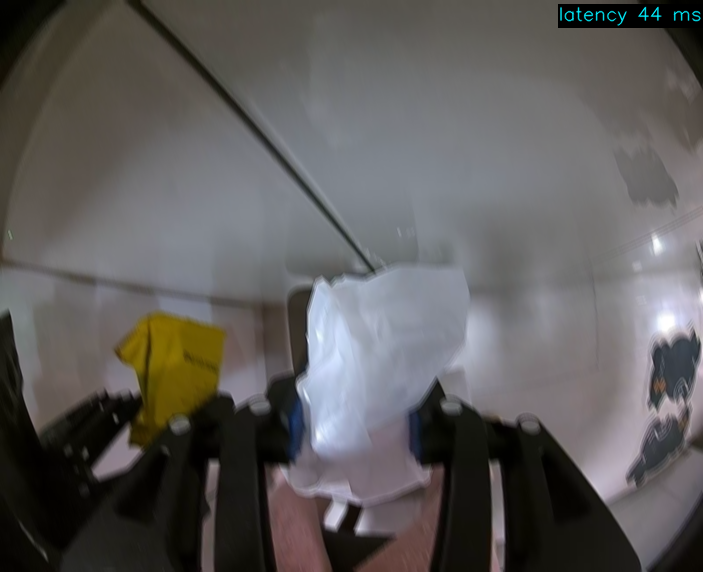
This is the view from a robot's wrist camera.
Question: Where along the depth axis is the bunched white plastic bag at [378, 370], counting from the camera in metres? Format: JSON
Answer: {"value_m": 0.074}

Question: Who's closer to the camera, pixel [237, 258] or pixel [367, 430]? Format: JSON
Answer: {"value": "pixel [367, 430]"}

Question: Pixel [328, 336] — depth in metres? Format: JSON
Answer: {"value_m": 0.087}

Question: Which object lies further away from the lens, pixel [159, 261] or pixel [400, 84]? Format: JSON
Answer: {"value": "pixel [159, 261]"}

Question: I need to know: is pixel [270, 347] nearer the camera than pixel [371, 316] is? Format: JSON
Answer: {"value": false}

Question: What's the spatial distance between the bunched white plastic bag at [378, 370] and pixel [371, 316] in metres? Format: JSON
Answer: {"value_m": 0.017}

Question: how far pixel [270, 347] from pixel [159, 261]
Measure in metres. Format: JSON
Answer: {"value_m": 0.580}

